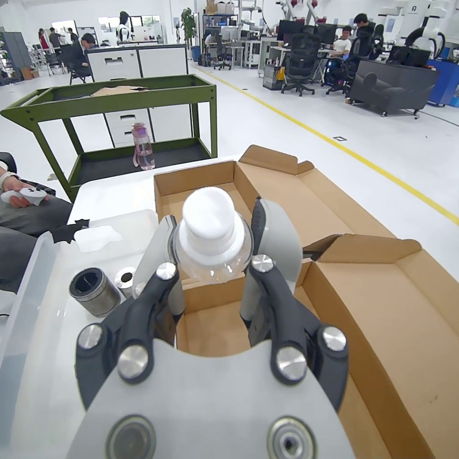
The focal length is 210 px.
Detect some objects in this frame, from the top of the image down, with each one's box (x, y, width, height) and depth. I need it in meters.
1. green potted plant: [181, 8, 18, 53], 4.662 m
2. black office chair: [281, 33, 40, 64], 3.155 m
3. black office chair: [211, 33, 21, 37], 4.962 m
4. white filing cabinet: [88, 45, 103, 103], 1.940 m
5. black office chair: [45, 52, 20, 23], 4.477 m
6. green utility cart: [1, 75, 216, 127], 0.672 m
7. pink water bottle: [132, 122, 23, 48], 1.004 m
8. metal cylinder: [114, 267, 21, 31], 0.337 m
9. metal cylinder: [69, 268, 52, 49], 0.339 m

